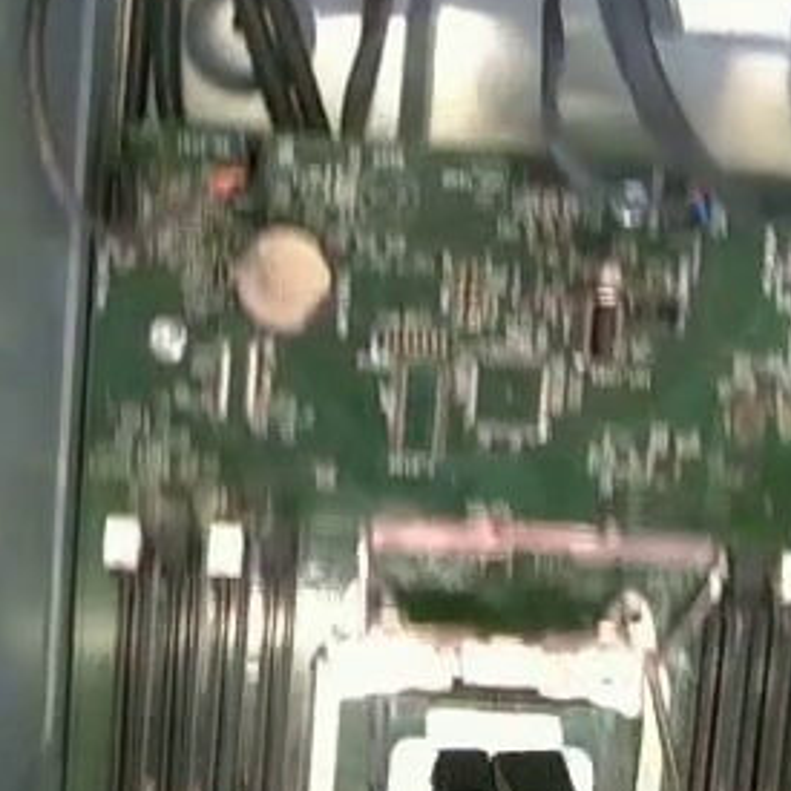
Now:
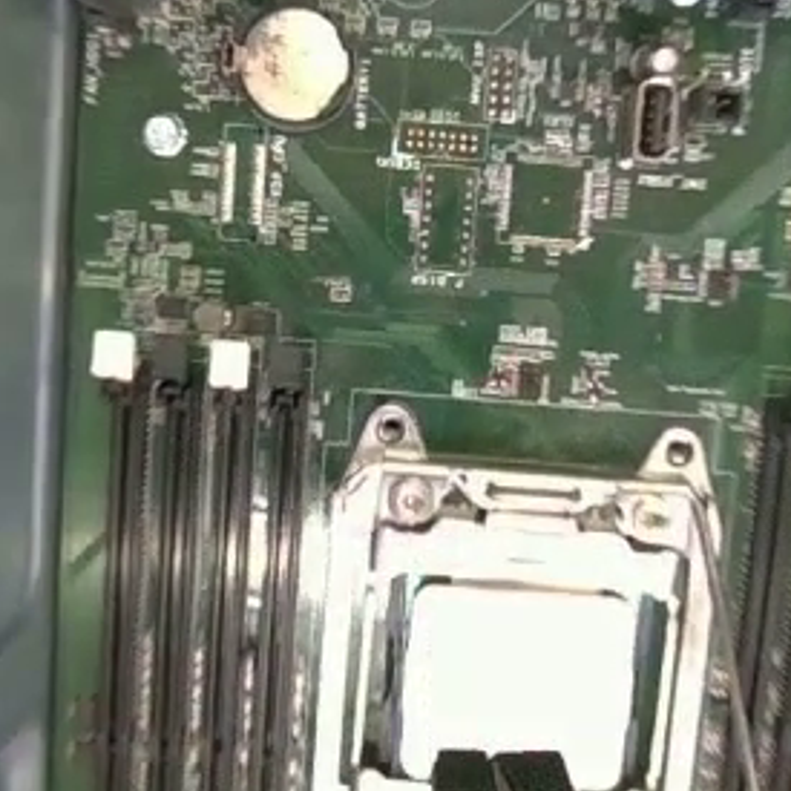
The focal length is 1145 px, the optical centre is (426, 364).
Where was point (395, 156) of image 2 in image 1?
[373, 357]
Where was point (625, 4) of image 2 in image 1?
[577, 223]
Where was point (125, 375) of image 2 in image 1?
[131, 559]
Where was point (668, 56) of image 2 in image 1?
[615, 270]
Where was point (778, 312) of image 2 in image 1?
[717, 492]
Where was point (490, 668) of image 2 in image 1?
out of view
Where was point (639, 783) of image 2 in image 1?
out of view
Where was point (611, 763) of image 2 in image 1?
out of view
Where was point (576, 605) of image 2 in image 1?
hidden
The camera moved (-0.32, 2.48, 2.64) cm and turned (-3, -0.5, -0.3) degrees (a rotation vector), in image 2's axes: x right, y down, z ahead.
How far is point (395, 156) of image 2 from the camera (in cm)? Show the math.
In image 1: (373, 357)
Lens distortion: small
With the camera's turn undone = (373, 357) rotated by (3, 0.5, 0.3) degrees = (383, 297)
Shift in y = 297 - 156 = 141 px
Pixels from centre = 297 - 364 = -67 px
Depth = (focal length * move down - pixels from centre * move ahead) / shift = (1145 * 2.48 - (-67) * 2.64) / 141 = (2839.6 - (-176.88)) / 141 = 3016.48 / 141 = 21.4 cm
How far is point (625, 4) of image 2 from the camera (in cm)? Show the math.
In image 1: (577, 223)
Lens distortion: small
With the camera's turn undone = (577, 223) rotated by (3, 0.5, 0.3) degrees = (589, 162)
Shift in y = 162 - 4 = 158 px
Pixels from centre = 162 - 364 = -202 px
Depth = (focal length * move down - pixels from centre * move ahead) / shift = (1145 * 2.48 - (-202) * 2.64) / 158 = (2839.6 - (-533.28)) / 158 = 3372.88 / 158 = 21.3 cm
